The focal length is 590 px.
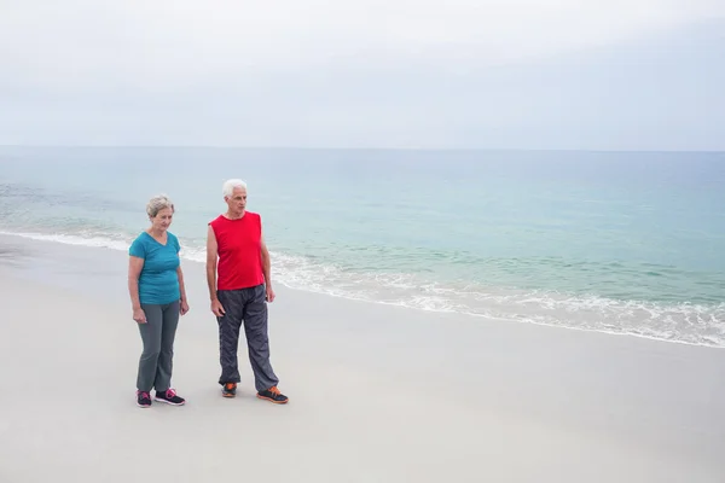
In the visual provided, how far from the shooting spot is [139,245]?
414 centimetres

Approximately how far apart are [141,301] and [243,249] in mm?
815

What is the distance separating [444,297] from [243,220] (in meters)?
6.25

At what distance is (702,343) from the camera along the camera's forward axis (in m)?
7.74

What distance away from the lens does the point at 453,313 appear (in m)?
8.74

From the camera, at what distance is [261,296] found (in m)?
4.68

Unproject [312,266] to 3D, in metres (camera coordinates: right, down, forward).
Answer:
(-1.14, 0.56, 13.34)

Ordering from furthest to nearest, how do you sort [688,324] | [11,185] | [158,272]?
1. [11,185]
2. [688,324]
3. [158,272]

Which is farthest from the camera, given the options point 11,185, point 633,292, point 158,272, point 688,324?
point 11,185

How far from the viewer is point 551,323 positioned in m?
8.60

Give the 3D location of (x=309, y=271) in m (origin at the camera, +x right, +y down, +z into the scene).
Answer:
(-1.13, 0.63, 12.62)

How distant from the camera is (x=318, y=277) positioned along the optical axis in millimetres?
11898

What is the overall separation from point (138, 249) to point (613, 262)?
14.2 metres

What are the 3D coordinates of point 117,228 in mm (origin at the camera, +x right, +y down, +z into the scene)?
(-7931, -411, 19078)

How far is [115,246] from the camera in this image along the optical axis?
48.2ft

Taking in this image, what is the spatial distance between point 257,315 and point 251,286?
0.85ft

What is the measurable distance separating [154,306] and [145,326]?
0.55ft

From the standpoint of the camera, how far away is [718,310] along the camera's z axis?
32.9ft

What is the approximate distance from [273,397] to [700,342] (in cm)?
604

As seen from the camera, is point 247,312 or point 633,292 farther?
point 633,292

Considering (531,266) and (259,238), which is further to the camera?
(531,266)

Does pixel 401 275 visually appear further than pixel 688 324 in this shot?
Yes

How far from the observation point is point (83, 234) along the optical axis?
17031mm
